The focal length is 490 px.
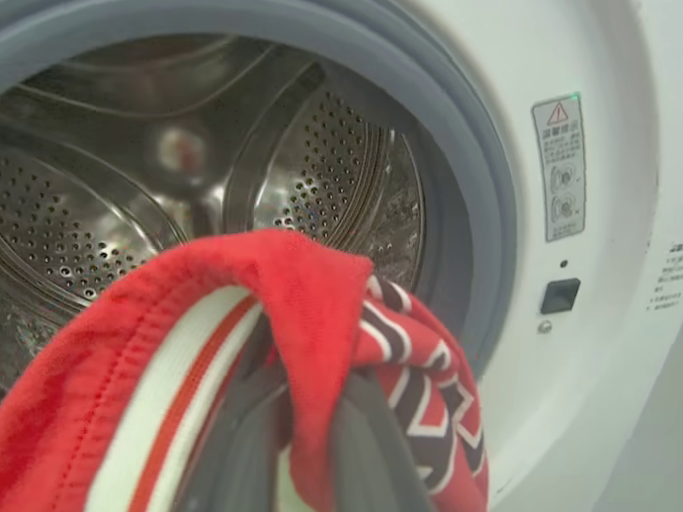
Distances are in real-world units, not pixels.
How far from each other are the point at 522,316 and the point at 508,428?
99 millimetres

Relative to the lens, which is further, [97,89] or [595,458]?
[97,89]

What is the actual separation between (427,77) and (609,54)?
0.09 m

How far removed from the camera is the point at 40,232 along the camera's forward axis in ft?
1.86

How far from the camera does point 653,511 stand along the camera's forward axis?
0.69 metres

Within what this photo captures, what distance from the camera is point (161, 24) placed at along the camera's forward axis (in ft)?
0.58

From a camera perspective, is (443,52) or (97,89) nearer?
(443,52)

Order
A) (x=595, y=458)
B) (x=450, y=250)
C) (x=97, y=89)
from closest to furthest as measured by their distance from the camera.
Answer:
(x=450, y=250)
(x=595, y=458)
(x=97, y=89)

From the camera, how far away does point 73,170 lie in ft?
1.76

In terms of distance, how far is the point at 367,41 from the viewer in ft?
0.65

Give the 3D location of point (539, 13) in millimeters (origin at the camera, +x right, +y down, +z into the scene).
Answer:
(85, -105, 218)

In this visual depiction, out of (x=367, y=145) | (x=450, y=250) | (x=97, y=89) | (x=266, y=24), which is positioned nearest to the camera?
(x=266, y=24)

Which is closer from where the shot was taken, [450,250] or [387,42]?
[387,42]

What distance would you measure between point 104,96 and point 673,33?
1.609 feet

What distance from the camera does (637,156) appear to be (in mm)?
262

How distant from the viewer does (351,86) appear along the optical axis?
0.26 m

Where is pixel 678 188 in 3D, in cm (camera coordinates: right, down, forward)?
(18.1, -3.6, 27.1)

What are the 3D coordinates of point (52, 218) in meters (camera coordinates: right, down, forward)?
(-0.346, -0.044, 0.567)

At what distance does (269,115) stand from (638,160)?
41.6 centimetres

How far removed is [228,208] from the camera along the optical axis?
618 mm

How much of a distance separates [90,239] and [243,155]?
0.21m

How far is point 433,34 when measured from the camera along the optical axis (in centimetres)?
21.0

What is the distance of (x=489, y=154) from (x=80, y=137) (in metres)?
0.46
